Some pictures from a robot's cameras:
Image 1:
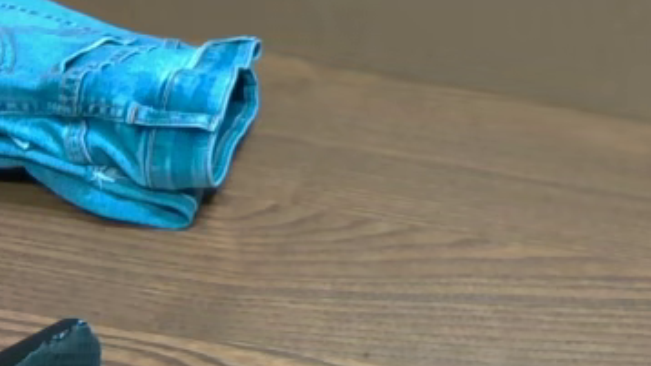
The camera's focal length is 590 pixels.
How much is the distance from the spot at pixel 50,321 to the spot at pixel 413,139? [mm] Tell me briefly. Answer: Best guess: 306 mm.
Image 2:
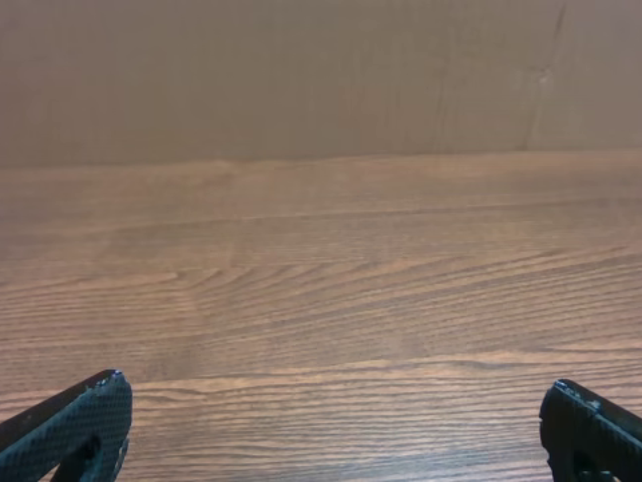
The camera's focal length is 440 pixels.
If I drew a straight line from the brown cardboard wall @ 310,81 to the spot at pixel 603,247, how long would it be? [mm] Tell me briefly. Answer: Roughly 388 mm in a straight line.
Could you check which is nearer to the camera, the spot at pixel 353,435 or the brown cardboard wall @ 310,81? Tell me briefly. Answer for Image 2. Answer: Closer: the spot at pixel 353,435
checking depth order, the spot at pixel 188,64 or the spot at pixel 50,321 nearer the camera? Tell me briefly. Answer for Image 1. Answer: Should be the spot at pixel 50,321.
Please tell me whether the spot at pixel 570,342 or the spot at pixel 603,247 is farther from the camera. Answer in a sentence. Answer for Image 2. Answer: The spot at pixel 603,247 is further.
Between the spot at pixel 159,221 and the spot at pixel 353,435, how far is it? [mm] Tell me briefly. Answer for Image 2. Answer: Straight line: 320 mm.
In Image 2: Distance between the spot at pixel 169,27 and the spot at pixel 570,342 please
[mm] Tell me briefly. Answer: 524 mm or so.
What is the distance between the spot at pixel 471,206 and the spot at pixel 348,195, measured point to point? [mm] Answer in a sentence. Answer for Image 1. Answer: I'd say 93 mm.
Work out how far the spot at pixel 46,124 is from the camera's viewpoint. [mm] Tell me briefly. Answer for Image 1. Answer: 364 mm.
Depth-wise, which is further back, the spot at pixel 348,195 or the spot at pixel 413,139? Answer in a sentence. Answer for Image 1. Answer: The spot at pixel 413,139 is more distant.
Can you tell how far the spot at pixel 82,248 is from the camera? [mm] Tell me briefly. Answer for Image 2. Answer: Roughly 436 mm.
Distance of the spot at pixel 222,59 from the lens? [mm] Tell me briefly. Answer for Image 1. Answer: Roughly 425 mm from the viewpoint.
